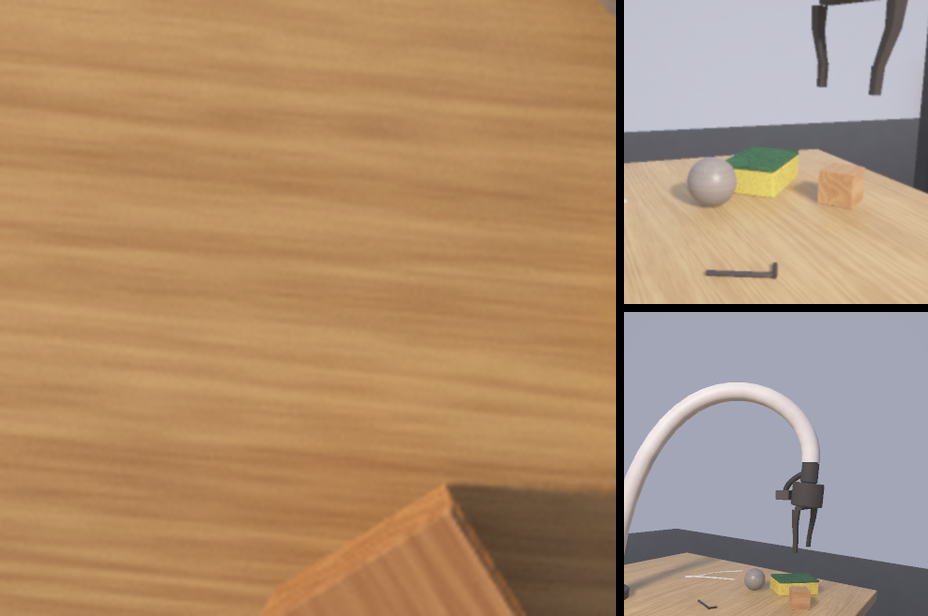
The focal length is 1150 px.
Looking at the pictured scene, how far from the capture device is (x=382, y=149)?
247 millimetres

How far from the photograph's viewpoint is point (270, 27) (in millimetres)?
250

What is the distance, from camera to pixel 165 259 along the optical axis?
249 mm

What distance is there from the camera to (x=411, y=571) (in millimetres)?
200

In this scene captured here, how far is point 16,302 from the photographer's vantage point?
25.1 centimetres
